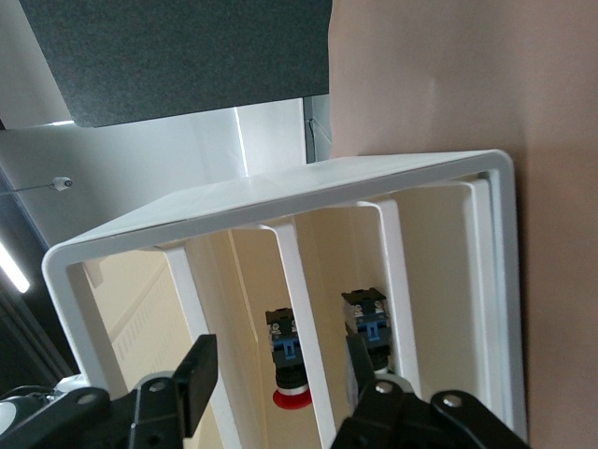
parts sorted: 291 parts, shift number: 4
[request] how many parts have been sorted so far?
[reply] 291 parts
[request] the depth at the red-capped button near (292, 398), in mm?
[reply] about 309mm
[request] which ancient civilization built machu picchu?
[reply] the inca built it in the 15th century.
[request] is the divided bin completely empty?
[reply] no, there are a couple of small parts sitting in it.
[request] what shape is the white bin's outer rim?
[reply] it's roughly a rectangle with rounded corners.
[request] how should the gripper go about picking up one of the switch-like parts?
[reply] grip it gently by the sides of its dark body and lift it clear of the dividers before moving away.
